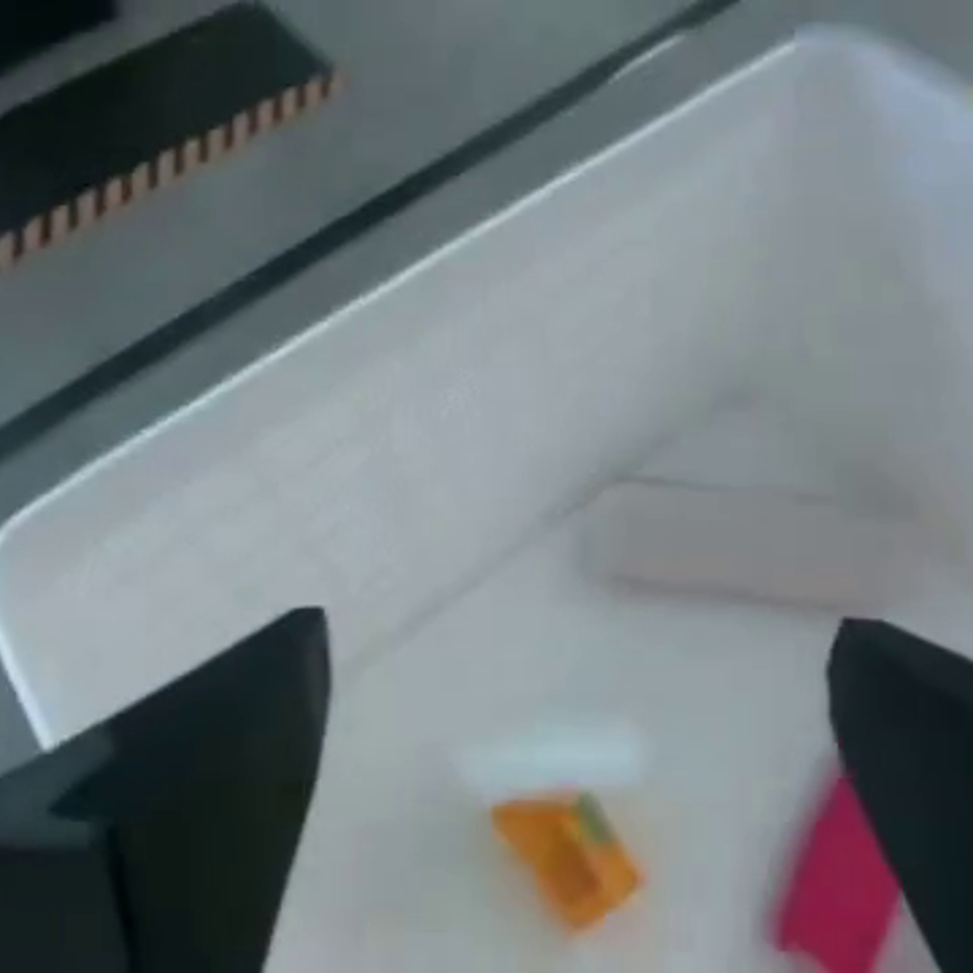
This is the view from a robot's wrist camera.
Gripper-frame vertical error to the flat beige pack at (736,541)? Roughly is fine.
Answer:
Down: 12cm
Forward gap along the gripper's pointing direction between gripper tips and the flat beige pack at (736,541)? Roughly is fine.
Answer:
33cm
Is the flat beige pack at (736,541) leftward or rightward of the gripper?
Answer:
Right
